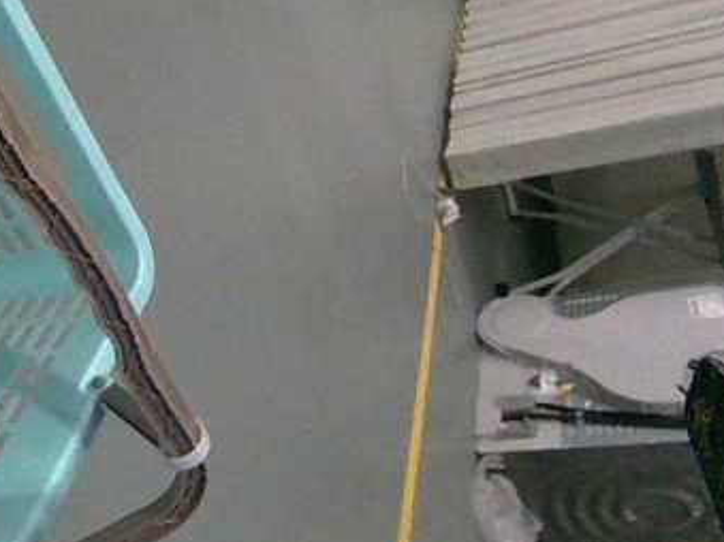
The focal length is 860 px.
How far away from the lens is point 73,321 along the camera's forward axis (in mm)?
537

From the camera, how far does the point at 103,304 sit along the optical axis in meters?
0.353

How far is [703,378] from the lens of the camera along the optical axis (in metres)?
0.109

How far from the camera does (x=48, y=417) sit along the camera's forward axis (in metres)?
0.483

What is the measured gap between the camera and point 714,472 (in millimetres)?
102

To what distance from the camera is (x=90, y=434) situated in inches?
19.04
